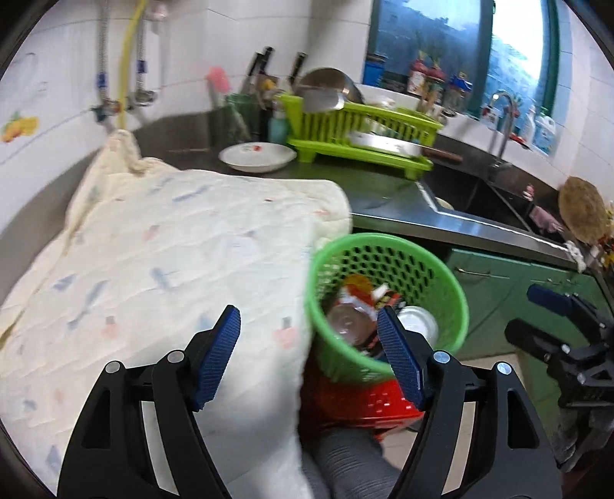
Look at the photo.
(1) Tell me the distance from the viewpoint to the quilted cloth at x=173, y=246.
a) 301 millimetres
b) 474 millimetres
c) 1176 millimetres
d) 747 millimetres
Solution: a
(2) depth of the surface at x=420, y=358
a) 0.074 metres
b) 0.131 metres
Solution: a
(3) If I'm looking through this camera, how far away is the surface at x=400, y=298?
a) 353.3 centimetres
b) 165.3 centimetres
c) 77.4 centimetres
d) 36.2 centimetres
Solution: d
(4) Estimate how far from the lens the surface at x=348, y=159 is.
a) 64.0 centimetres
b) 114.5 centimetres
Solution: a
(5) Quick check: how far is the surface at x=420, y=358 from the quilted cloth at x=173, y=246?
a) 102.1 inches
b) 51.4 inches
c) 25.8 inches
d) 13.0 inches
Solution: d
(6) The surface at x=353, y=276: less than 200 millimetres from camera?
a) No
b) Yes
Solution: a
